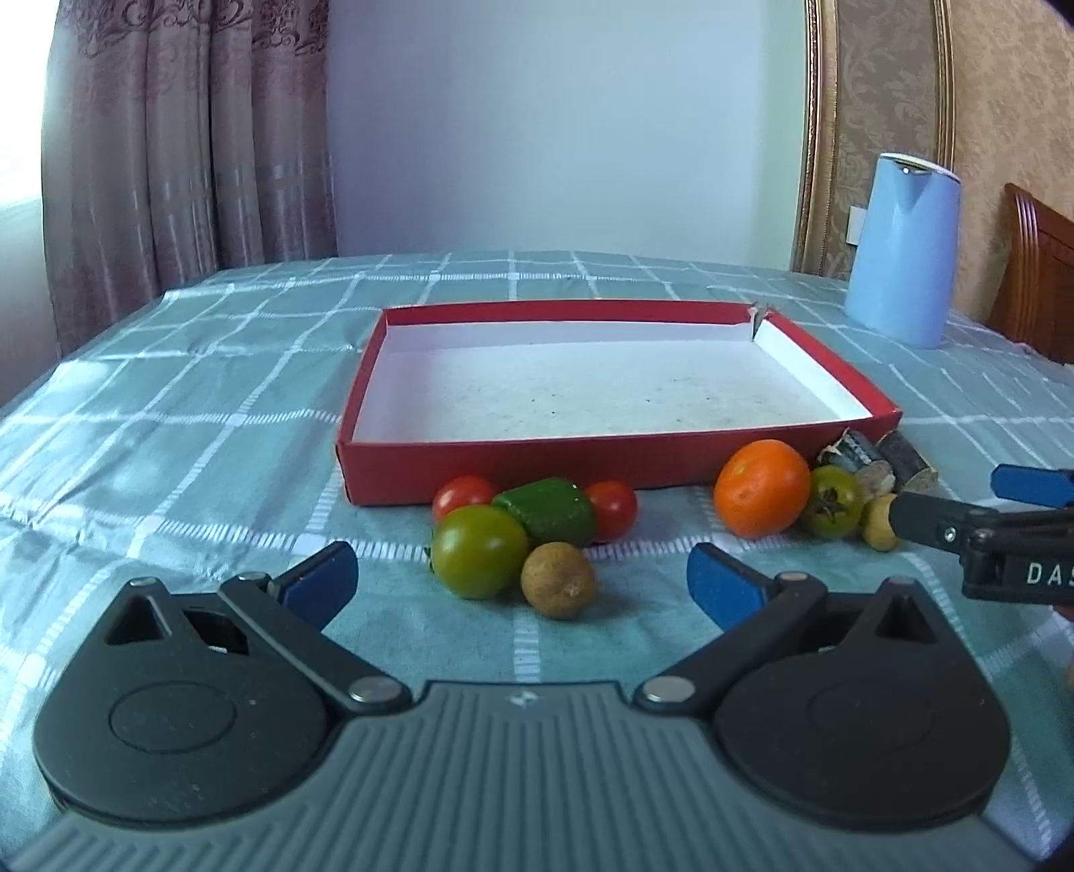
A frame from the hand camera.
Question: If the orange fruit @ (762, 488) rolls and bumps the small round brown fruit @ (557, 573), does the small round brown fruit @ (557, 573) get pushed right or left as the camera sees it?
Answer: Left.

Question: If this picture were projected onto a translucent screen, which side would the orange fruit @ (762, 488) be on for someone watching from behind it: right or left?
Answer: Left.

